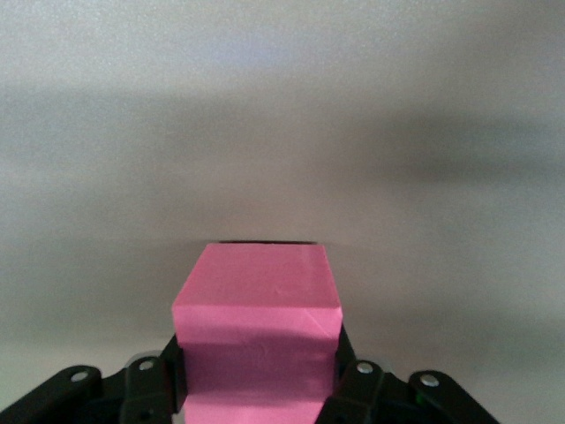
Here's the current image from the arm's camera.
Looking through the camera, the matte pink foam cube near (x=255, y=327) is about 122 mm away.
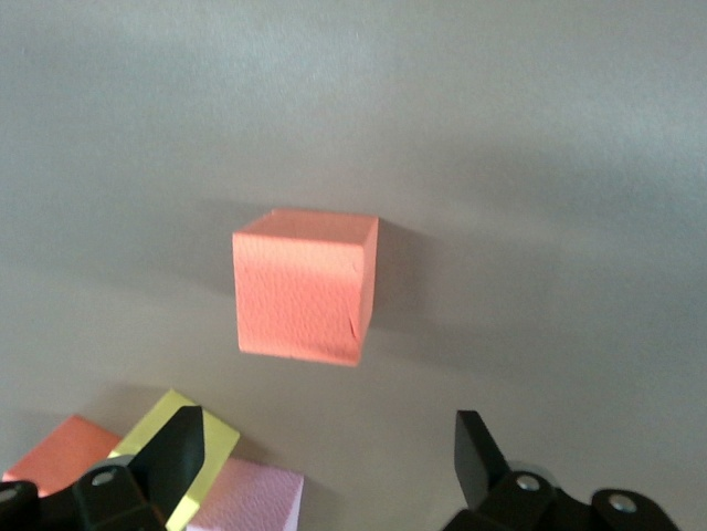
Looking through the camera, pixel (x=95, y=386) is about 313 mm away.
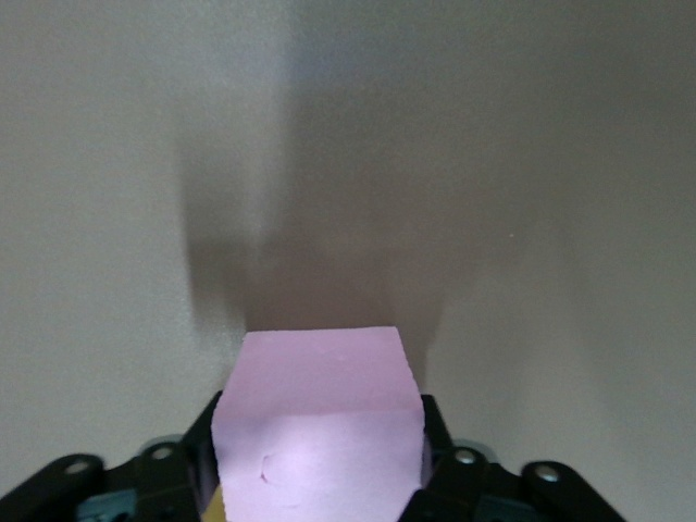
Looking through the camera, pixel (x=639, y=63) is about 159 mm away.
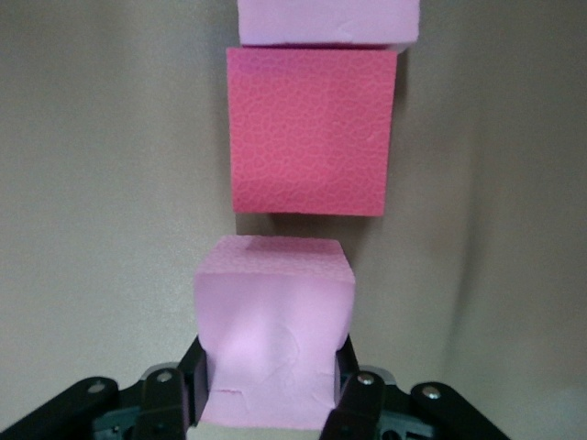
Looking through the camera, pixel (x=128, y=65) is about 173 mm away.
